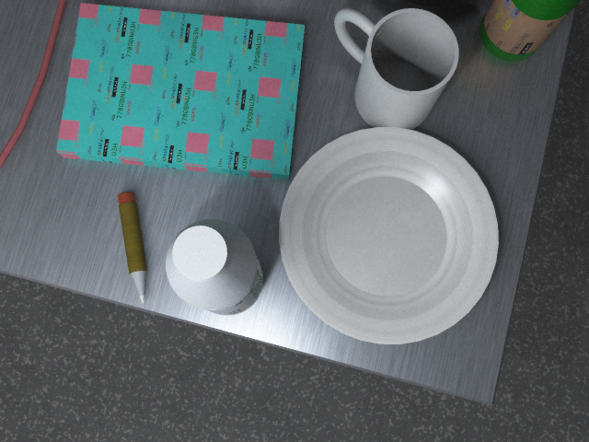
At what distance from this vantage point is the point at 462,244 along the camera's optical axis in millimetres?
540

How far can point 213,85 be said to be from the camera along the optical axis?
1.809ft

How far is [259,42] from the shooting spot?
558 mm

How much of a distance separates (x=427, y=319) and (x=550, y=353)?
0.842 m

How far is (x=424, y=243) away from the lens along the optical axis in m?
0.545

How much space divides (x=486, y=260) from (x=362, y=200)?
10.9 centimetres

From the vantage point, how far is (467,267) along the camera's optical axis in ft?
1.752

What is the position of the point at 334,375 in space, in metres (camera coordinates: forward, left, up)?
(1.250, -0.074, -0.285)

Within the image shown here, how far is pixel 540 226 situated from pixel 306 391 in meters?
0.546

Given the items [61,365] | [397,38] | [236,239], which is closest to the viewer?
[236,239]

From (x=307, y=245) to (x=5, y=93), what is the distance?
28.5cm

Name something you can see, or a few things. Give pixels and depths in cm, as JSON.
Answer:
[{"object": "book", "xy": [182, 91], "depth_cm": 55.0}, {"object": "plate", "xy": [388, 235], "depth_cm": 54.6}]

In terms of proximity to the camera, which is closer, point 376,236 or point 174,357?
point 376,236

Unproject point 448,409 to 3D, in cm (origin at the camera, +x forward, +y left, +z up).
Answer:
(124.1, -28.3, -34.5)

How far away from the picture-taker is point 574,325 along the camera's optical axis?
1.269 m

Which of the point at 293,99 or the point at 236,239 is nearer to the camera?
the point at 236,239

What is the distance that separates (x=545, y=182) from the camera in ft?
4.318

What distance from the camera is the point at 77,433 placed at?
122.9 centimetres
